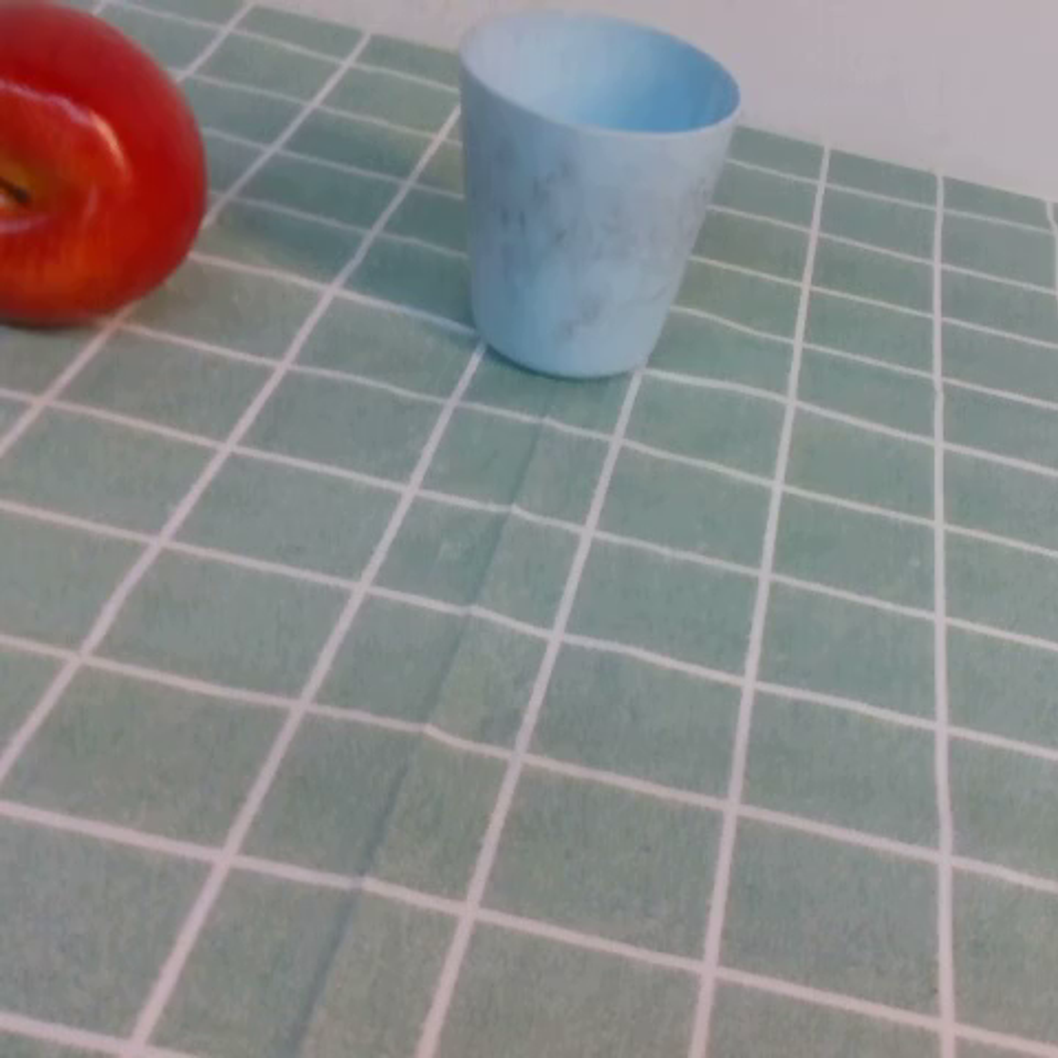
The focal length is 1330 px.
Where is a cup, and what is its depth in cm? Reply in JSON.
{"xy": [589, 254], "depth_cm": 35.1}
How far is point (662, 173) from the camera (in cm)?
33.3
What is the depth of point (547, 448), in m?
0.364
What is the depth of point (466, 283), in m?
0.418
